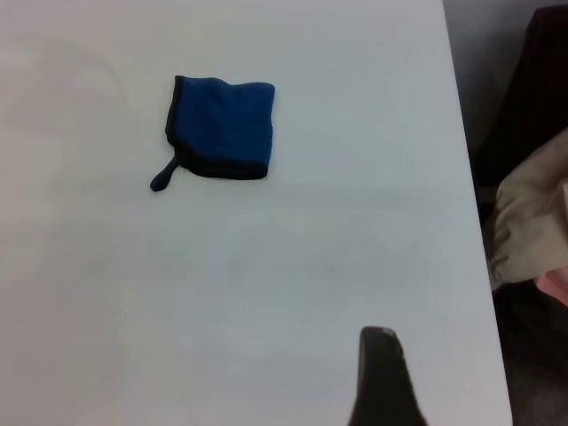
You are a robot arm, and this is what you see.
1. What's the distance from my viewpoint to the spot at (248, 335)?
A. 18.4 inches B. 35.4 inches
A
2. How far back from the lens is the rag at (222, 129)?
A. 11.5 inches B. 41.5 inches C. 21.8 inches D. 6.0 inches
C
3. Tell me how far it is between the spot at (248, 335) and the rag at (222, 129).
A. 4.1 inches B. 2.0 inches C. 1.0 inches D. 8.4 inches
D
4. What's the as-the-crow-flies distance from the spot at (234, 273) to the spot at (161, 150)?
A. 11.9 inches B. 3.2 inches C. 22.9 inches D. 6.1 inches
D
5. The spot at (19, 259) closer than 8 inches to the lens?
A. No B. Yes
A
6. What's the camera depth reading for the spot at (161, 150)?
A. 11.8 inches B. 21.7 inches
B
